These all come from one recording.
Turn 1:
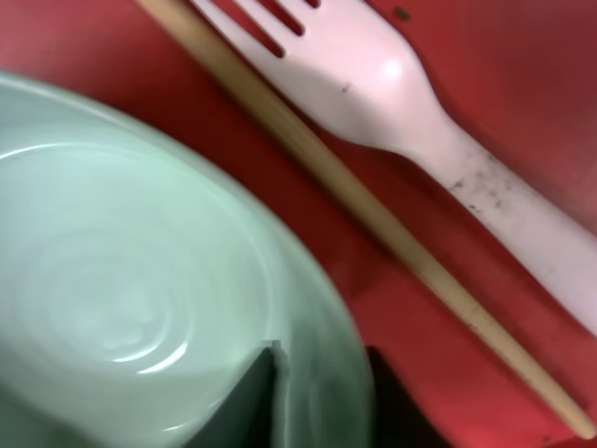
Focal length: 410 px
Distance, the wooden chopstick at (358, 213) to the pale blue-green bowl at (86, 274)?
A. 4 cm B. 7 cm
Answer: B
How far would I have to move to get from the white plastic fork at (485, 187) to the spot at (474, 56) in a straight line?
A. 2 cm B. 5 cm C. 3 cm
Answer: C
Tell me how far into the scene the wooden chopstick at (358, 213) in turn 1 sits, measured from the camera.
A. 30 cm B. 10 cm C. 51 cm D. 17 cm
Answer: B
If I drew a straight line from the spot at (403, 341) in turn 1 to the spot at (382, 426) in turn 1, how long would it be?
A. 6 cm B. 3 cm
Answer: A
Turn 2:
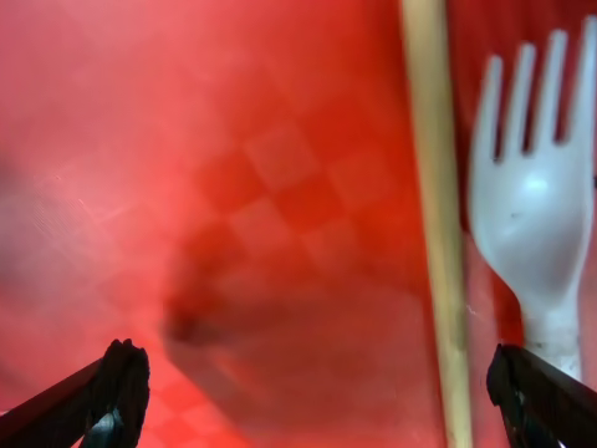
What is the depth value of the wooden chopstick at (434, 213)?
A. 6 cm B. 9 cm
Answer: B
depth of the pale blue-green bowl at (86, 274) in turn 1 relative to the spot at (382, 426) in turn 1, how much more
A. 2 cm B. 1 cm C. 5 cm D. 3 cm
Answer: D
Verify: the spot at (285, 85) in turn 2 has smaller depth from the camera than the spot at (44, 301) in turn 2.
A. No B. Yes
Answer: B
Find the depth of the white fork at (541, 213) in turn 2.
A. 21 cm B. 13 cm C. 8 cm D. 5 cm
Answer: C
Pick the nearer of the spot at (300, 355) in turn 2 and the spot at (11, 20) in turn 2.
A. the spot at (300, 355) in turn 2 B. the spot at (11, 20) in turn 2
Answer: B
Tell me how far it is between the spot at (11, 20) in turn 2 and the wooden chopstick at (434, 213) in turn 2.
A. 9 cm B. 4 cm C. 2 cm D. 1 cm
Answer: A
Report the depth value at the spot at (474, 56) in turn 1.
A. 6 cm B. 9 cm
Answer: B
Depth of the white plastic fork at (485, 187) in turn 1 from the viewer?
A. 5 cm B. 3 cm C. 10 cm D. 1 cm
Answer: C
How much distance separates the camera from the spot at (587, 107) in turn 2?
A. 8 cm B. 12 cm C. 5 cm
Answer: A
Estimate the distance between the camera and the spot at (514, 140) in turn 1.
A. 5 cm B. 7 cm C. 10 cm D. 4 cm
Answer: C
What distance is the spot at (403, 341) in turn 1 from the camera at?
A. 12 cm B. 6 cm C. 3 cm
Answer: A
